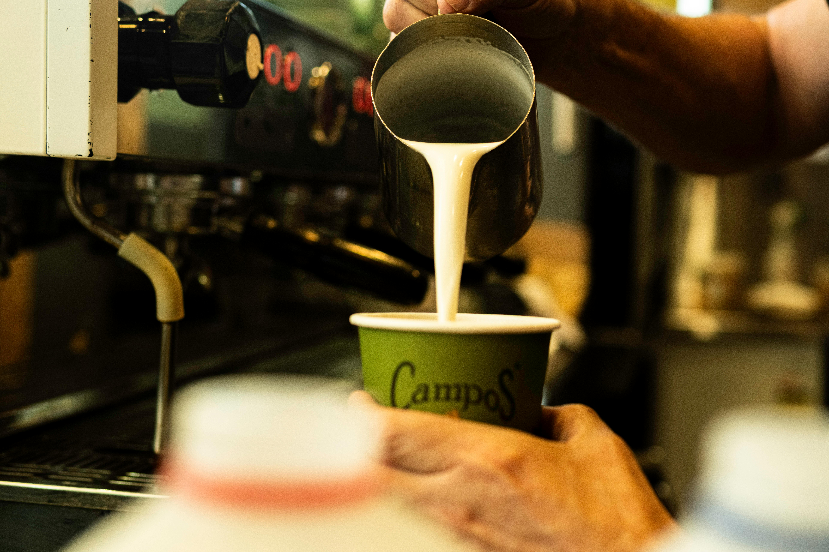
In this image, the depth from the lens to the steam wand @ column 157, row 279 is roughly 0.589 m.
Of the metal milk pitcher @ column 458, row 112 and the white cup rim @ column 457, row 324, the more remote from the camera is the metal milk pitcher.
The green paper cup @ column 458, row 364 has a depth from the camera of 0.458 m.
